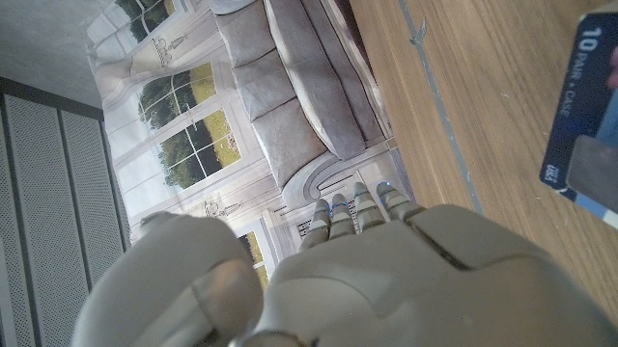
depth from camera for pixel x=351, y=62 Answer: Around 577mm
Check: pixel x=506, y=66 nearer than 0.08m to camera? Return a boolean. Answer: False
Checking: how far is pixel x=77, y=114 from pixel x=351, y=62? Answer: Around 1632mm
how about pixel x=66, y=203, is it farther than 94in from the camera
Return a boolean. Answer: False
